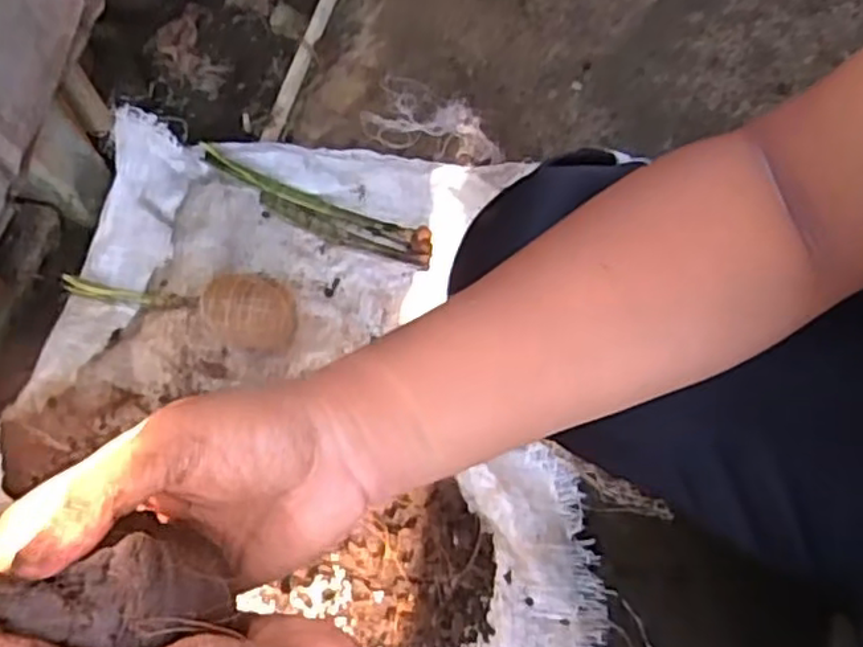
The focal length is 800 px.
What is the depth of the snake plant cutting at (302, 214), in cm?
93.6
